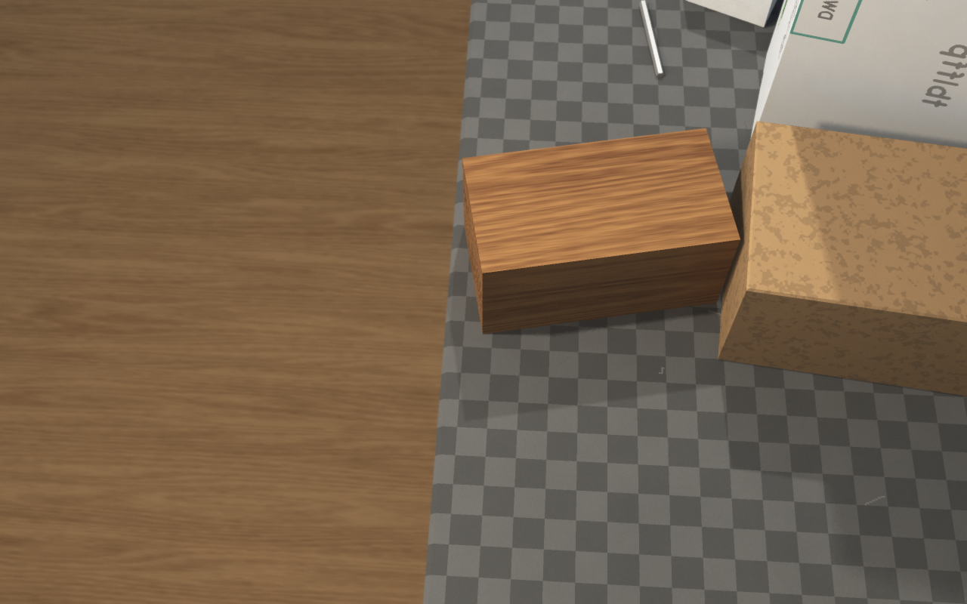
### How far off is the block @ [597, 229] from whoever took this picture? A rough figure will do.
about 42 cm

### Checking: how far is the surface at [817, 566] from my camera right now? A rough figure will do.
about 40 cm

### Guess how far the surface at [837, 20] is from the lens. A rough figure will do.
about 41 cm

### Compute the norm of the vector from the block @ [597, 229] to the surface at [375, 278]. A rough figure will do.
about 112 cm

